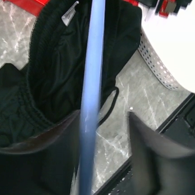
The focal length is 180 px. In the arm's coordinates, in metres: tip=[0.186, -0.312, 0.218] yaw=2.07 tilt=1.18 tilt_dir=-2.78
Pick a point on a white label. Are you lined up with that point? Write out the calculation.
White label: at (69, 15)
Going straight down, the gripper lands at: (75, 130)
Offset right in the image ≈ -0.034 m
Offset up in the image ≈ 0.171 m
Image right, in the arm's axes = (cos(yaw), sin(yaw)) = (cos(2.07), sin(2.07)) = (-0.479, 0.878)
Image up, in the arm's axes = (-sin(yaw), cos(yaw)) = (-0.878, -0.479)
Move = offset right × image right + offset up × image up = -0.034 × (-0.479, 0.878) + 0.171 × (-0.878, -0.479) = (-0.134, -0.112) m
New position = tip + move = (0.186, -0.312) + (-0.134, -0.112) = (0.052, -0.424) m
Distance to move = √((-0.134)² + (-0.112)²) = 0.175 m
Lined up (within 0.02 m)? 0.175 ≥ 0.02, so no
